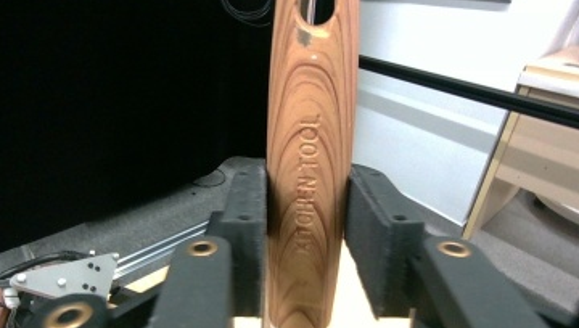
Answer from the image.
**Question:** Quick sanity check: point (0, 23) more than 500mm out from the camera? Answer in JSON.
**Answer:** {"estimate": true}

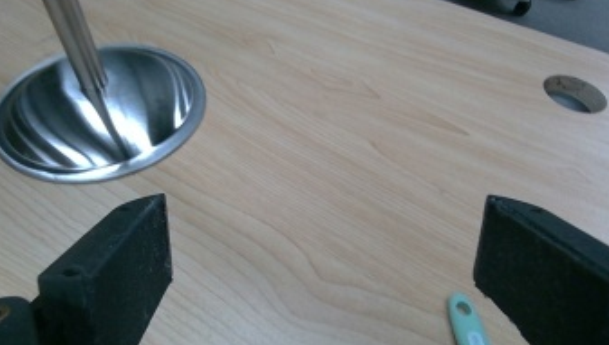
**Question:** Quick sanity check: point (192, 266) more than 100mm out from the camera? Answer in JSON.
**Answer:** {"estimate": true}

